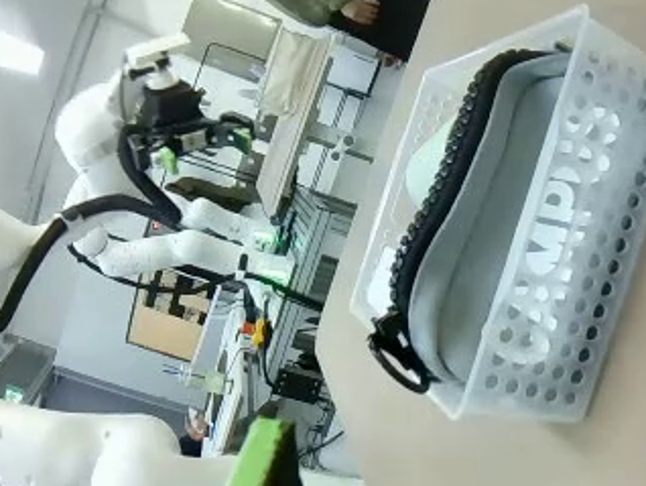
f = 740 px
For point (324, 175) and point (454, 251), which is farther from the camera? point (324, 175)
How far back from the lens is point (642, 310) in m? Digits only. 0.34
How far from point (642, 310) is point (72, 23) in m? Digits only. 5.22
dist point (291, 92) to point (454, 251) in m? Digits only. 2.03
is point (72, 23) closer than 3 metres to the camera no
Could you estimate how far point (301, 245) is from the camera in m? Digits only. 2.37
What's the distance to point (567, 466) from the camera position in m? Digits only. 0.36
